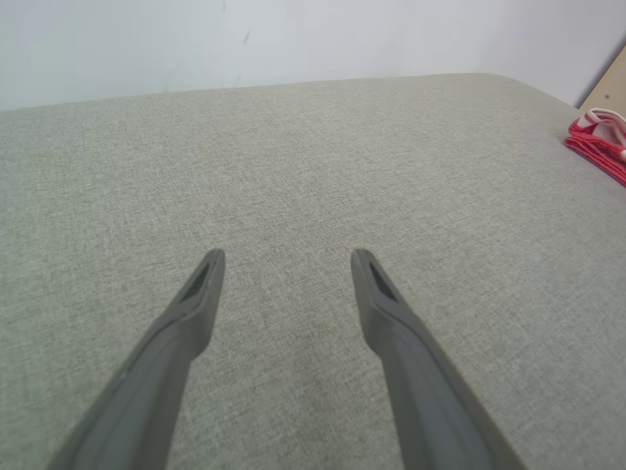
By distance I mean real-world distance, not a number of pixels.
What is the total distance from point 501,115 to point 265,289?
0.349 m

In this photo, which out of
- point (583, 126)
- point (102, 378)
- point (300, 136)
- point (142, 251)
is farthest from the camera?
point (583, 126)

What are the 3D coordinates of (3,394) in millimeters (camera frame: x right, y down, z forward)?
(-97, 51, 89)

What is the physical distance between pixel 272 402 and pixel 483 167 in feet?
0.754

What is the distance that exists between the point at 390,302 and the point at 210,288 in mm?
47

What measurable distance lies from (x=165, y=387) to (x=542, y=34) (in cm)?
105.0

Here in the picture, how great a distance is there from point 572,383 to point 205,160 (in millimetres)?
214

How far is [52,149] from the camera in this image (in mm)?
174

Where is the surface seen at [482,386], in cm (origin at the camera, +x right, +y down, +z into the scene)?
(6.7, 6.0, 13.2)

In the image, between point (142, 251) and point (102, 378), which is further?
point (142, 251)

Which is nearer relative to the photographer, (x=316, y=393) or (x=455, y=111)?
(x=316, y=393)

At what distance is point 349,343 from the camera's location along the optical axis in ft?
0.422

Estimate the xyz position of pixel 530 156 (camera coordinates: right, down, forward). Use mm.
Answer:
(188, -69, 288)

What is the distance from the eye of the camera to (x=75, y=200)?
0.485 ft

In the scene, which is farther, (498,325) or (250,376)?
(498,325)

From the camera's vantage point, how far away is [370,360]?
12.7 centimetres

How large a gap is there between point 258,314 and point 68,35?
0.400 meters

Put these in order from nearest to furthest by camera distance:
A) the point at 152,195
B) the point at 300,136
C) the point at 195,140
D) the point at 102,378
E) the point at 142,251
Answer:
1. the point at 102,378
2. the point at 142,251
3. the point at 152,195
4. the point at 195,140
5. the point at 300,136

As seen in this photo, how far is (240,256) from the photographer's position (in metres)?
0.144

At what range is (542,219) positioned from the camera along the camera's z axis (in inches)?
8.71

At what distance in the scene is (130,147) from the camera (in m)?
0.188

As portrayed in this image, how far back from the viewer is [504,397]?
132 mm

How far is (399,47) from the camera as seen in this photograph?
58.2 centimetres
